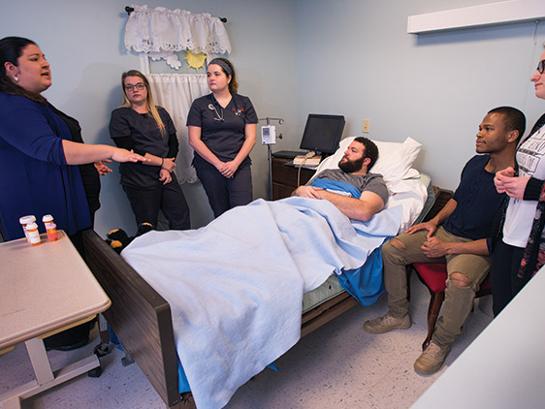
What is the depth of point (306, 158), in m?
2.885
